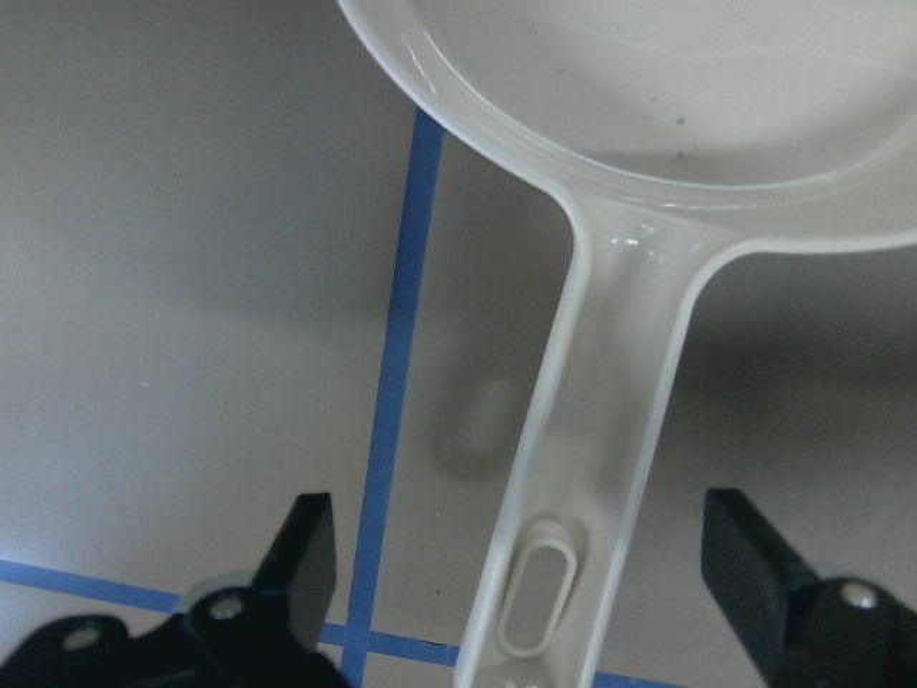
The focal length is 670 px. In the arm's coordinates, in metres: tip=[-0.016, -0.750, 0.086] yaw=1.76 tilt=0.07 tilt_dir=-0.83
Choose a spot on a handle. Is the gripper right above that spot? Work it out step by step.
Handle: pixel (641, 265)
Spot straight below the gripper: (519, 477)
Gap right in the picture ≈ 0.034 m
Gap up in the picture ≈ 0.050 m
Picture right, in the arm's axes = (cos(yaw), sin(yaw)) = (cos(1.76), sin(1.76)) = (-0.188, 0.982)
Picture up, in the arm's axes = (-sin(yaw), cos(yaw)) = (-0.982, -0.188)
Move = gap right · picture right + gap up · picture up = 0.034 · (-0.188, 0.982) + 0.050 · (-0.982, -0.188) = (-0.055, 0.024) m
Target = tip + move = (-0.016, -0.750) + (-0.055, 0.024) = (-0.071, -0.726) m
Length of the move = √((-0.055)² + 0.024²) = 0.060 m
Lined up (within 0.02 m)? 0.060 ≥ 0.02, so no
